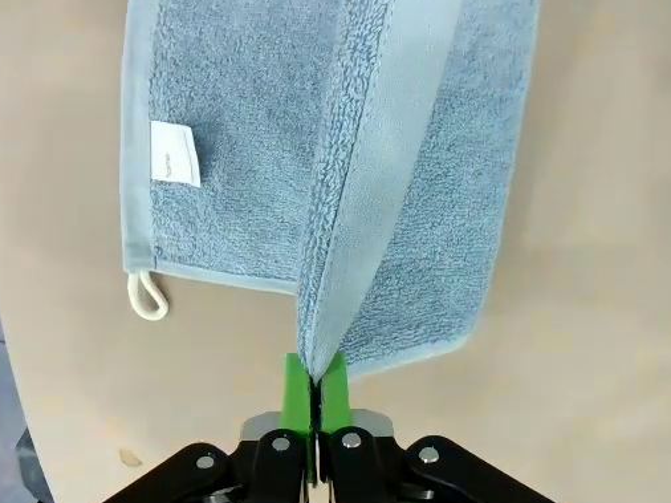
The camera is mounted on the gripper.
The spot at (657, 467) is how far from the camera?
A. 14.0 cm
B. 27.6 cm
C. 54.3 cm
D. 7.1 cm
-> B
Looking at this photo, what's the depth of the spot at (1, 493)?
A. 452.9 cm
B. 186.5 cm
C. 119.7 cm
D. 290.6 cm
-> B
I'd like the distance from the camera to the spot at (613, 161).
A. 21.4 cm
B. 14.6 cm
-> A
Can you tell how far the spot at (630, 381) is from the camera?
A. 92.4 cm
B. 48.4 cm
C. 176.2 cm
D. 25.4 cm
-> D
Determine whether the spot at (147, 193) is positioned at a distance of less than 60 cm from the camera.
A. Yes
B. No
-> A
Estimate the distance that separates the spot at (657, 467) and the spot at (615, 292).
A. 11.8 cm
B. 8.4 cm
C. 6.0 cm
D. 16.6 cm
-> D
